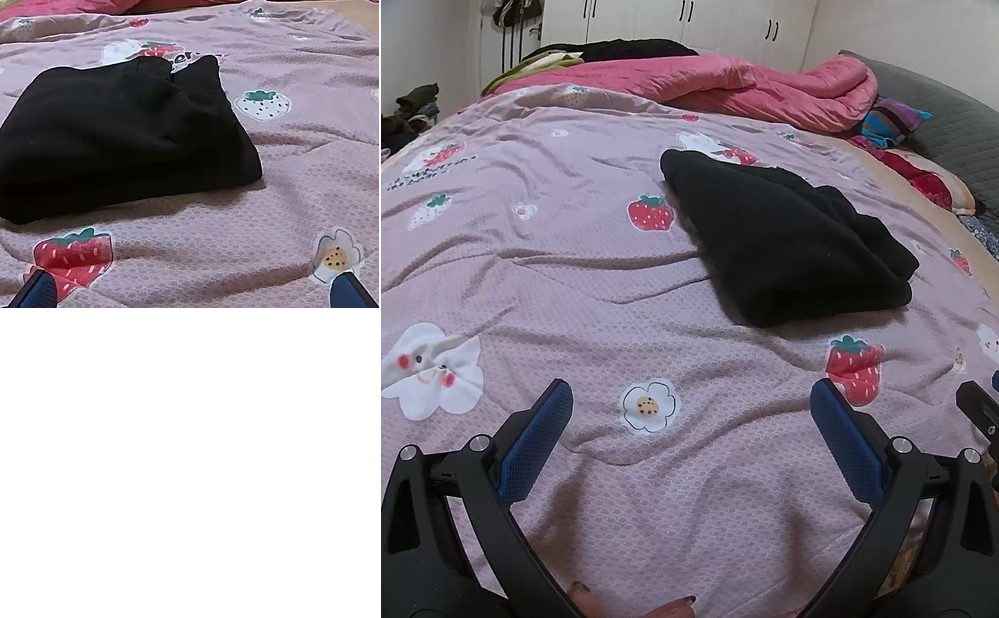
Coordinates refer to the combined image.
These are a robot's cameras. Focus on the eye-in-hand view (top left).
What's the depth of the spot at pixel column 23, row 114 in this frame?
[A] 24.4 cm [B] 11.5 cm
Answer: [A] 24.4 cm
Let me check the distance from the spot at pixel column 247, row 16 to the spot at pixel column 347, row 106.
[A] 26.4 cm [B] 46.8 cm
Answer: [B] 46.8 cm
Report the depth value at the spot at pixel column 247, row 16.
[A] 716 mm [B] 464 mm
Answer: [A] 716 mm
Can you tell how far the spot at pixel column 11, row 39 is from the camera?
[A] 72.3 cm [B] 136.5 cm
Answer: [A] 72.3 cm
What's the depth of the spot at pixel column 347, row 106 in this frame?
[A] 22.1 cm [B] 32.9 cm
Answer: [B] 32.9 cm
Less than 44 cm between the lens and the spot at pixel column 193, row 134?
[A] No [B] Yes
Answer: [B] Yes
